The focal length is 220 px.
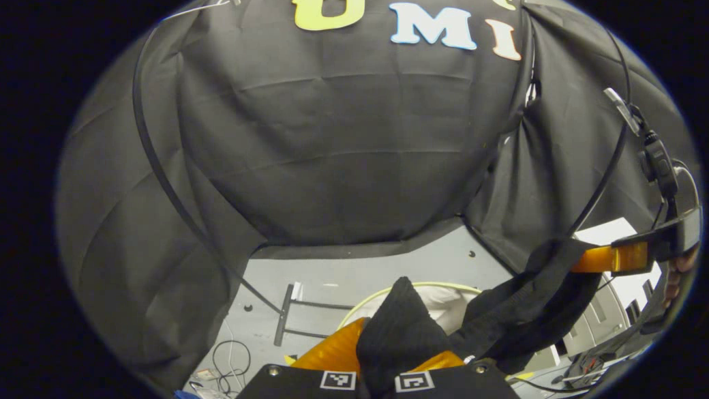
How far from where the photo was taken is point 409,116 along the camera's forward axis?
0.776 m

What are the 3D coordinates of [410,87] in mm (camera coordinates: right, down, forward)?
(197, -482, 699)

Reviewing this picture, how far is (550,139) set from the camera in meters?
0.593

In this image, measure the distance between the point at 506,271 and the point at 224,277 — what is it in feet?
4.867

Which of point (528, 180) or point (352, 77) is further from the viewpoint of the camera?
point (528, 180)

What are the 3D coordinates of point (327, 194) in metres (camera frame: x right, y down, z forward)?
(-0.119, -0.028, 0.951)

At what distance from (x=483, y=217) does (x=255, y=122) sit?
123.4 cm

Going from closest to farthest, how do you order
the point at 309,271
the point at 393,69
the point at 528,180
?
1. the point at 393,69
2. the point at 528,180
3. the point at 309,271

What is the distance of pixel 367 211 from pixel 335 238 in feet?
0.832

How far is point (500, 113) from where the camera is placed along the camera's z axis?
799 millimetres

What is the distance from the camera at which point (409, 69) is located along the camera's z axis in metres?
0.652

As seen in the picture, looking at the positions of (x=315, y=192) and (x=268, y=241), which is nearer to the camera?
(x=315, y=192)

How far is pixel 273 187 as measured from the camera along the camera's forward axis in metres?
0.910

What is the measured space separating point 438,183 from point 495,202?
1.134ft

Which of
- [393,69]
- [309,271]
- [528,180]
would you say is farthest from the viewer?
[309,271]

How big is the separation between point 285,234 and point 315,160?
0.496m

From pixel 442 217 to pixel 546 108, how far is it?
2.931 ft

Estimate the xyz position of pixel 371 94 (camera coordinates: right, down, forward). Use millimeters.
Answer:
(53, -436, 709)

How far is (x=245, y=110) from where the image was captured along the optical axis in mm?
699

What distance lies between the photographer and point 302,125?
767 mm

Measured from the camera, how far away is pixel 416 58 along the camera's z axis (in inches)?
24.68

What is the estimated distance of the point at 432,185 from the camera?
1.002 meters

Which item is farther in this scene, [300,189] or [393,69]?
[300,189]
